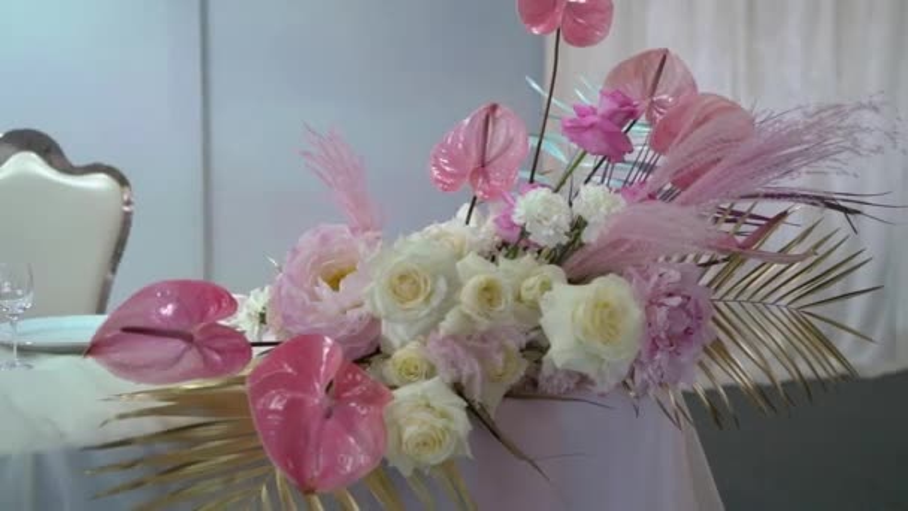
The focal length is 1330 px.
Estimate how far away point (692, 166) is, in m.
1.080
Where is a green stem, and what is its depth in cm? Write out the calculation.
Position in the image: (547, 105)
Endpoints: (530, 183), (560, 29)
Size in pixels = √((560 - 530)² + (183 - 29)²) = 157 px
Actual size ≈ 13.8 cm
Depth = focal length × actual size / size in pixels = 1330 × 13.8 / 157 = 116.9 cm
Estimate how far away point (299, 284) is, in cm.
109.3
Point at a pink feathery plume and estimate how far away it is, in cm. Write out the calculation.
Position in the image: (657, 239)
Endpoints: (565, 263), (807, 254)
Size in pixels = √((807 - 565)² + (263 - 254)²) = 242 px
Actual size ≈ 18.8 cm
Depth = focal length × actual size / size in pixels = 1330 × 18.8 / 242 = 103.3 cm
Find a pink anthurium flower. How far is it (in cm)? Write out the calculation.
Position in the image: (172, 335)
Endpoints: (90, 344), (241, 333)
Size in pixels = √((241 - 90)² + (344 - 333)²) = 151 px
Actual size ≈ 11.3 cm
Depth = focal length × actual size / size in pixels = 1330 × 11.3 / 151 = 99.5 cm
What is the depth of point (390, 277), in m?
1.019
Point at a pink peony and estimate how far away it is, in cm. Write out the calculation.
Position in the image: (329, 289)
Endpoints: (320, 226), (348, 357)
Size in pixels = √((348 - 320)² + (357 - 226)²) = 134 px
Actual size ≈ 11.0 cm
Depth = focal length × actual size / size in pixels = 1330 × 11.0 / 134 = 109.2 cm
